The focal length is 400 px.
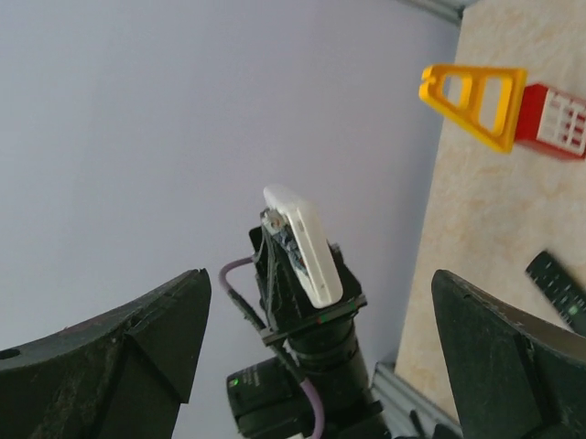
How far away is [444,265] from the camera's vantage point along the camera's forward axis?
64.2cm

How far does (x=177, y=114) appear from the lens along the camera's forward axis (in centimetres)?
66.0

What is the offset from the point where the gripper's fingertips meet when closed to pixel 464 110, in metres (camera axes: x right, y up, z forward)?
(0.173, 0.138, 0.257)

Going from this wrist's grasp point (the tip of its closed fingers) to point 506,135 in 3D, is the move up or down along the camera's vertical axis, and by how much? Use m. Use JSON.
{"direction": "up", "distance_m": 0.115}

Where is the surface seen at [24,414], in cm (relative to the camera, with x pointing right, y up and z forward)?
(-4.0, -2.9, 6.2)

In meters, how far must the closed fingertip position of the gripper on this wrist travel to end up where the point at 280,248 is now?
0.101

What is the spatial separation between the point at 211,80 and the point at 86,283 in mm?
378

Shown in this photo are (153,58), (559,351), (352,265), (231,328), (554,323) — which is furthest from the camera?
(352,265)

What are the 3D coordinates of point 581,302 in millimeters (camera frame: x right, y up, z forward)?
(309, -89, 393)

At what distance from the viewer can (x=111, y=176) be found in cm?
63.8

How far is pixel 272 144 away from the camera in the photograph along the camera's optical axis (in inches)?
27.71

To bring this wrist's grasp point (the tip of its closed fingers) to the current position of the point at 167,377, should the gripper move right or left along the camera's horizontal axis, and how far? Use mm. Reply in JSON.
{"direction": "left", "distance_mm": 44}

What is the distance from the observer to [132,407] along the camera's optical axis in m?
0.093

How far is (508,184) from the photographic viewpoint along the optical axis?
1.776 ft

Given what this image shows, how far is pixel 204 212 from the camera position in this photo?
0.678m

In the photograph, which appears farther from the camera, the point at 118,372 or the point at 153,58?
the point at 153,58

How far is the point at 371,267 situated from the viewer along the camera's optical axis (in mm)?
767

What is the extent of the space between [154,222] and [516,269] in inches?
21.49

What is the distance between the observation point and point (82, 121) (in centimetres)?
62.4

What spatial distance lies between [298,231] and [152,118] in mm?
546

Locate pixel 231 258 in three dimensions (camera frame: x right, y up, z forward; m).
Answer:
(-0.104, -0.067, 0.693)

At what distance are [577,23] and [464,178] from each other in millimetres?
259

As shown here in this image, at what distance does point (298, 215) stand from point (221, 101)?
1.801 feet

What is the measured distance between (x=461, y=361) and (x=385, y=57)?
74.9 centimetres

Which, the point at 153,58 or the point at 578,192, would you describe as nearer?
the point at 578,192

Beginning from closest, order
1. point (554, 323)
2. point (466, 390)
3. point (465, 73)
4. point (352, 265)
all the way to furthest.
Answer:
point (466, 390)
point (465, 73)
point (554, 323)
point (352, 265)

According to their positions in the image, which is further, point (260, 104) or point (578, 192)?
point (260, 104)
